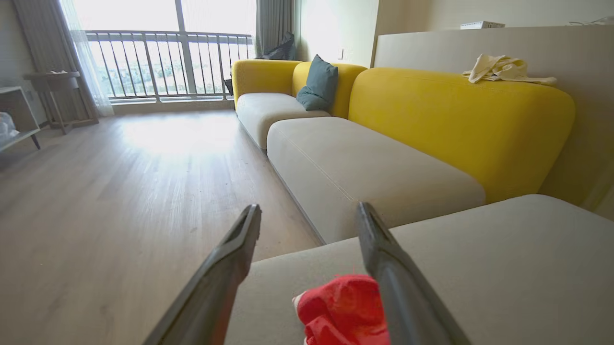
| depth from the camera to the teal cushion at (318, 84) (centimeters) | 173 |
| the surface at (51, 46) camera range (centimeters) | 231 |
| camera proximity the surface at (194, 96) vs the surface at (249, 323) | surface at (249, 323) |
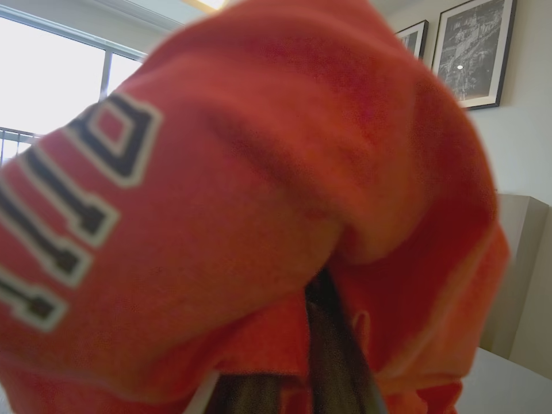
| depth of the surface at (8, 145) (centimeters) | 290 |
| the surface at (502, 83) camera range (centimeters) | 128 |
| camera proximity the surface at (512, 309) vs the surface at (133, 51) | surface at (512, 309) |
